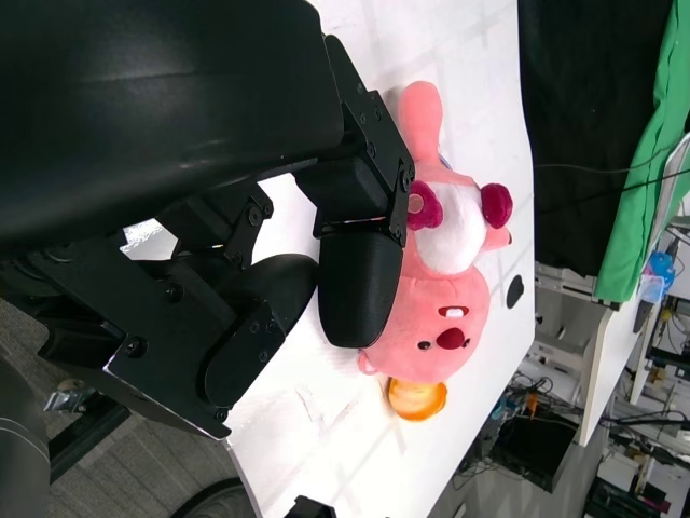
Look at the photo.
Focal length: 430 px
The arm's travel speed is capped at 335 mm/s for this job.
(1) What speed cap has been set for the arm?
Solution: 335 mm/s
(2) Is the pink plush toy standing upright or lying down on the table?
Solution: Lying down
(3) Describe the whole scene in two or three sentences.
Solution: A black robotic gripper reaches over a white table where a pink stuffed animal rests beside a shiny orange round object. Beyond the table are black and green cloths, along with a cluttered work area of desks, cables and equipment.
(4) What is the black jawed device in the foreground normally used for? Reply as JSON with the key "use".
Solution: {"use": "grasping and holding objects"}
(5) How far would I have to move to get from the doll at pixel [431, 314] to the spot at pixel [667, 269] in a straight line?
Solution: 1.259 m.
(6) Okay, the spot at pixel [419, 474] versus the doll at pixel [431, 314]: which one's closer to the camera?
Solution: The doll at pixel [431, 314].
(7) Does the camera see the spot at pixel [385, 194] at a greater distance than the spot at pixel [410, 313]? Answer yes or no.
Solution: No.
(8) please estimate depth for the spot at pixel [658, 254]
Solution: 1.265 m.
